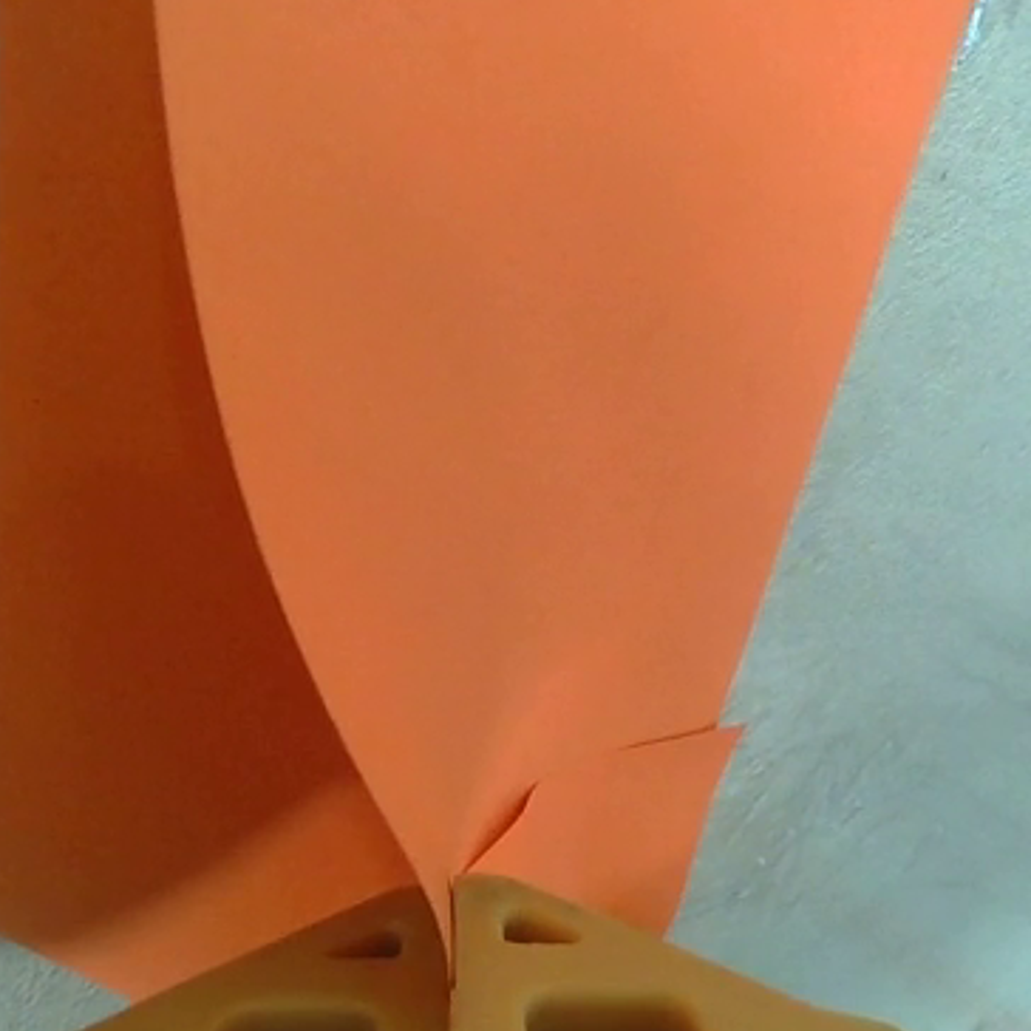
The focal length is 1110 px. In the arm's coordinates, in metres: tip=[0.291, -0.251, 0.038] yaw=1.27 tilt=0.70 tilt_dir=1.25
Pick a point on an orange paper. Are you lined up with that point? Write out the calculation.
Orange paper: at (443, 196)
Going straight down, the gripper lands at: (332, 825)
Error right in the image ~ 0.013 m
Error up in the image ~ 0.056 m
Image right, in the arm's axes = (cos(yaw), sin(yaw)) = (cos(1.27), sin(1.27)) = (0.296, 0.955)
Image up, in the arm's axes = (-sin(yaw), cos(yaw)) = (-0.955, 0.296)
Move = error right * image right + error up * image up = 0.013 * (0.296, 0.955) + 0.056 * (-0.955, 0.296) = (-0.050, 0.029) m
Goal = tip + move = (0.291, -0.251) + (-0.050, 0.029) = (0.241, -0.222) m
Distance to move = sqrt((-0.050)**2 + 0.029**2) = 0.058 m
Lined up (within 0.02 m)? 0.058 >= 0.02, so no
